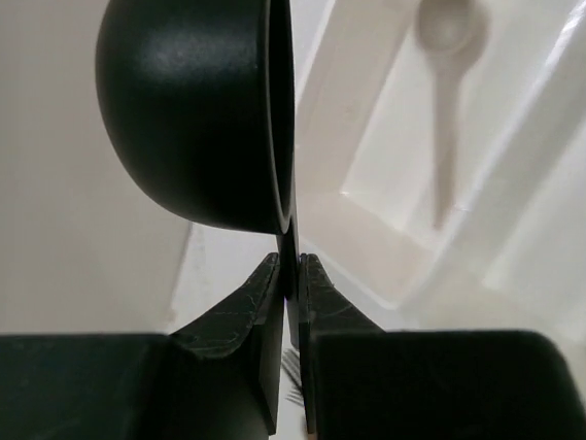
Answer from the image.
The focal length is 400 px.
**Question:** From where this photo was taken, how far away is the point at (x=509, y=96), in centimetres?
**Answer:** 27.3 cm

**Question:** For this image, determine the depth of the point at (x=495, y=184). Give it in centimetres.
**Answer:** 21.7 cm

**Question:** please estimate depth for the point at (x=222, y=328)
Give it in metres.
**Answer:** 0.081 m

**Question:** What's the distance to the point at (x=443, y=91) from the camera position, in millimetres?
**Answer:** 303 mm

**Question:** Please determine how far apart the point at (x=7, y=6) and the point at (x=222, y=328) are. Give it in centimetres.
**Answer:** 33.9 cm

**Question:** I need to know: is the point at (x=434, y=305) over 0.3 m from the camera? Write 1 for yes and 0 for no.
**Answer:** 0

